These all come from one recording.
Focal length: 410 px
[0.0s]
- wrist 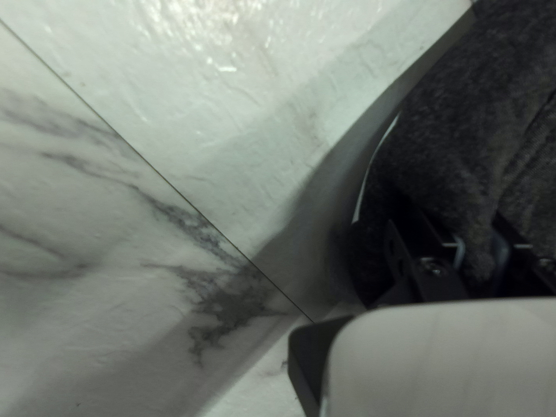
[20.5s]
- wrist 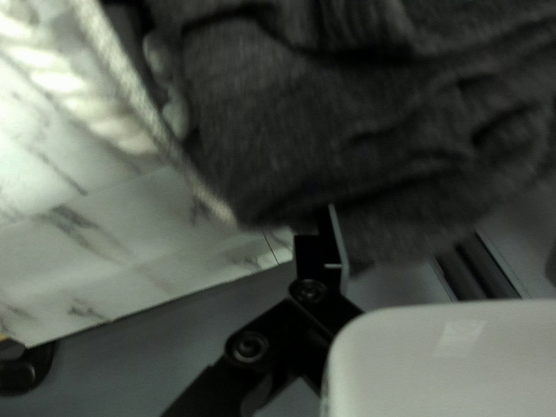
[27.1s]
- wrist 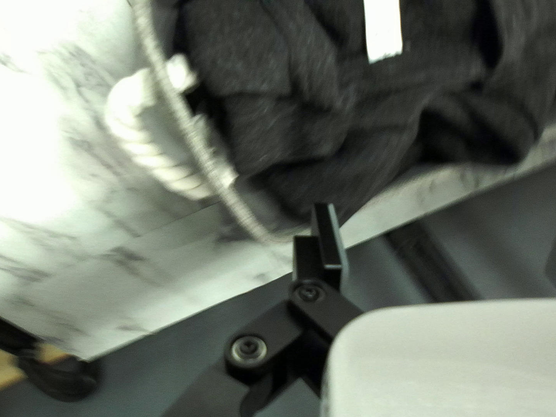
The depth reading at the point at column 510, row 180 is 506 millimetres.
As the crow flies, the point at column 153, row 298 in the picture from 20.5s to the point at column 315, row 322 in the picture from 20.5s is 337 millimetres.
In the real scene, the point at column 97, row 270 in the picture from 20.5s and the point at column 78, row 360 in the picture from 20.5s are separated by 142 millimetres, point to point.
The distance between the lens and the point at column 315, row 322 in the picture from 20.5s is 97 millimetres.
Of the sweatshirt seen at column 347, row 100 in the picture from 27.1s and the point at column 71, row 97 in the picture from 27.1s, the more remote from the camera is the point at column 71, row 97 in the picture from 27.1s.
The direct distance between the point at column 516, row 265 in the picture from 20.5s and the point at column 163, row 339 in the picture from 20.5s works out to 342 millimetres.
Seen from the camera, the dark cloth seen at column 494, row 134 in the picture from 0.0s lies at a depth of 144 millimetres.
